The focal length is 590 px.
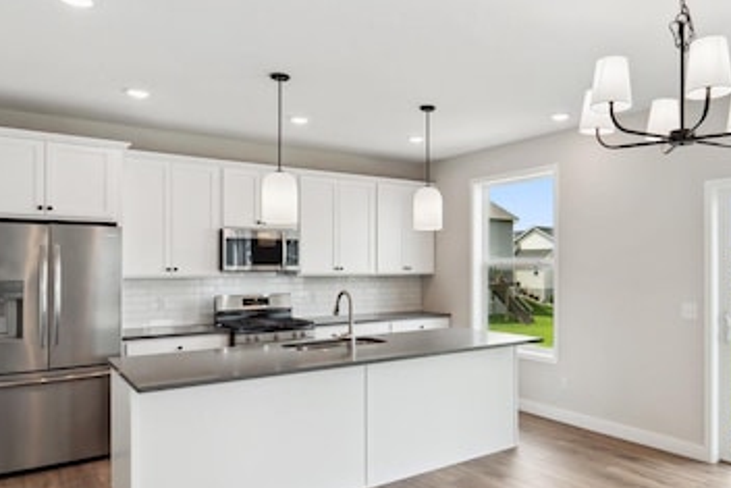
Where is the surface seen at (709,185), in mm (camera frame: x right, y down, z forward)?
(2500, -425, 3972)

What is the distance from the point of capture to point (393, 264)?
6.57m

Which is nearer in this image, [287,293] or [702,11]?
[702,11]

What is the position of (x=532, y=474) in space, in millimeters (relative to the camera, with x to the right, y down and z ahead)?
(1157, 1589, 3852)

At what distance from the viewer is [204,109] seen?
4969 mm

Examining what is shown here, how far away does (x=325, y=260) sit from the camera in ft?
20.2

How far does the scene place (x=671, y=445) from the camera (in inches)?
163

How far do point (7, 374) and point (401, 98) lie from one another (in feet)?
11.0

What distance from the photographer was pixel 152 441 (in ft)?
10.4

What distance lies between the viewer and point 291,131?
18.7 feet

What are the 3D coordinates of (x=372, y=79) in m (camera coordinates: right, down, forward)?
(0.08, -1.10, 4.08)

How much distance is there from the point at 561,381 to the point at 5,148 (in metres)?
4.74

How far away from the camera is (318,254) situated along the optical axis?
6121 millimetres

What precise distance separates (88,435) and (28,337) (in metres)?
0.83

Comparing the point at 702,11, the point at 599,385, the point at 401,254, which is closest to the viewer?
the point at 702,11

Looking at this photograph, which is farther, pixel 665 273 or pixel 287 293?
pixel 287 293

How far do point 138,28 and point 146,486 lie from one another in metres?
2.37

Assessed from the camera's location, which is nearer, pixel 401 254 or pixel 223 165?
pixel 223 165

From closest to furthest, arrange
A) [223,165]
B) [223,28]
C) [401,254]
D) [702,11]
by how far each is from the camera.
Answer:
[702,11]
[223,28]
[223,165]
[401,254]

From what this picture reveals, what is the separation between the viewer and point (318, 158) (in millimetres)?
6553

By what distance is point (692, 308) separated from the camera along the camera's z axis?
405cm

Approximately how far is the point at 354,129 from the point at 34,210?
8.34ft

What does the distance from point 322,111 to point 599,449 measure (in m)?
3.47
